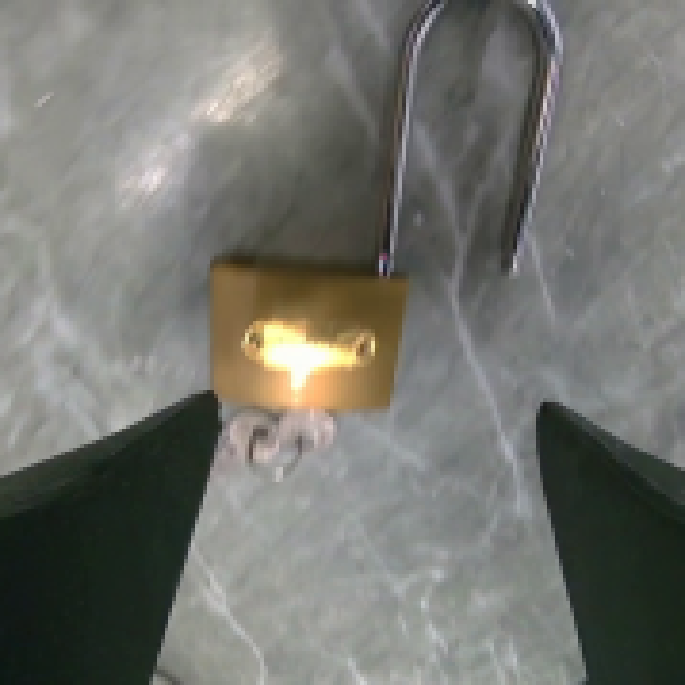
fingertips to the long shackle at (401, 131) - 8 cm
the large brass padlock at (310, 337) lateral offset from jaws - Left: 2 cm
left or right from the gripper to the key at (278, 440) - Left
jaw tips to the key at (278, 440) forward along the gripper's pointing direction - 2 cm
